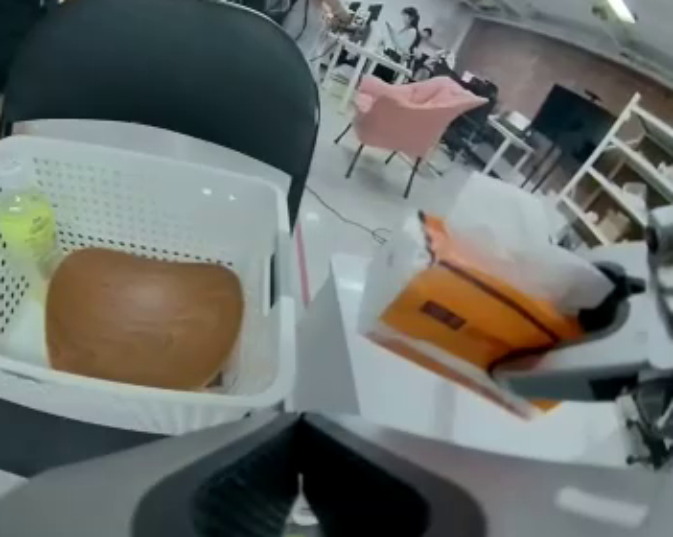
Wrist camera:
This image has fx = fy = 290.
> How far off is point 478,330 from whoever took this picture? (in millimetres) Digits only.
162
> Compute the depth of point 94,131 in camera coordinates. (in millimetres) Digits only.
279
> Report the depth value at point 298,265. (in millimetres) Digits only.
1147
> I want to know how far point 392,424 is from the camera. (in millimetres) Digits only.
392
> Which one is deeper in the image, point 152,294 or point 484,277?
point 152,294
